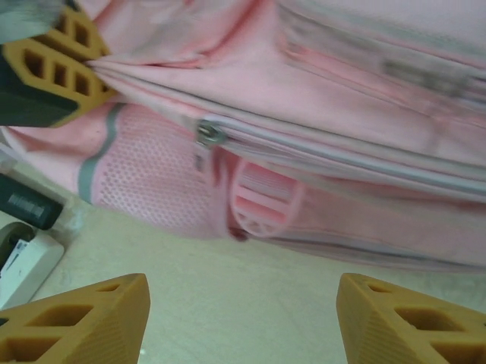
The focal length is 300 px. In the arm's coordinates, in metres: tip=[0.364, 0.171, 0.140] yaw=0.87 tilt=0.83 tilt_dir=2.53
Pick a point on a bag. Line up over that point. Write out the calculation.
Bag: at (357, 113)
Where the gripper would land: (261, 290)
Gap right in the image ≈ 0.041 m
Gap up in the image ≈ 0.058 m
Image right, in the arm's axes = (cos(yaw), sin(yaw)) = (cos(0.87), sin(0.87)) = (0.645, 0.764)
Image up, in the arm's axes = (-sin(yaw), cos(yaw)) = (-0.764, 0.645)
Move = gap right * image right + gap up * image up = 0.041 * (0.645, 0.764) + 0.058 * (-0.764, 0.645) = (-0.018, 0.069) m
New position = tip + move = (0.364, 0.171) + (-0.018, 0.069) = (0.346, 0.240) m
Length of the move = sqrt((-0.018)^2 + 0.069^2) = 0.071 m
Lined up already (within 0.02 m)? 0.071 >= 0.02, so no
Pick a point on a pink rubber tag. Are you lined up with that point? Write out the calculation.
Pink rubber tag: at (265, 200)
Where the gripper would land: (261, 290)
Gap right in the image ≈ 0.006 m
Gap up in the image ≈ 0.039 m
Image right, in the arm's axes = (cos(yaw), sin(yaw)) = (cos(0.87), sin(0.87)) = (0.645, 0.764)
Image up, in the arm's axes = (-sin(yaw), cos(yaw)) = (-0.764, 0.645)
Move = gap right * image right + gap up * image up = 0.006 * (0.645, 0.764) + 0.039 * (-0.764, 0.645) = (-0.026, 0.030) m
New position = tip + move = (0.364, 0.171) + (-0.026, 0.030) = (0.338, 0.201) m
Length of the move = sqrt((-0.026)^2 + 0.030^2) = 0.040 m
Lined up (within 0.02 m)? 0.040 >= 0.02, so no
